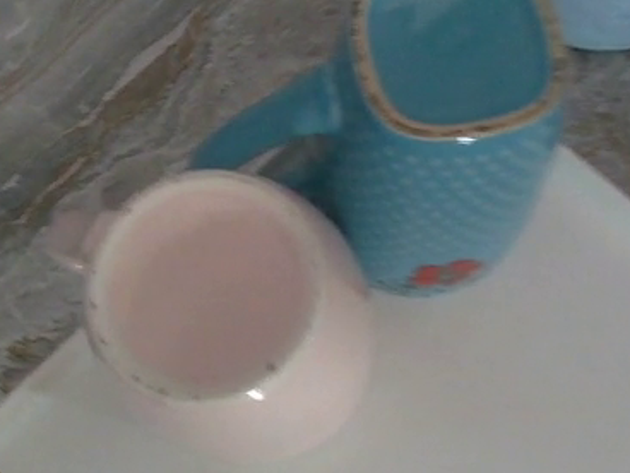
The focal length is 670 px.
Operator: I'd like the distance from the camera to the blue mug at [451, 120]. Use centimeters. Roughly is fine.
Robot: 16 cm
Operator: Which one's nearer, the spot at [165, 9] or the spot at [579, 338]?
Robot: The spot at [579, 338]
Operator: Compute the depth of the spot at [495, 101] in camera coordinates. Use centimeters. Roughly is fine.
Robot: 16 cm
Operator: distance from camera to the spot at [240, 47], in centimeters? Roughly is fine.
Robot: 29 cm
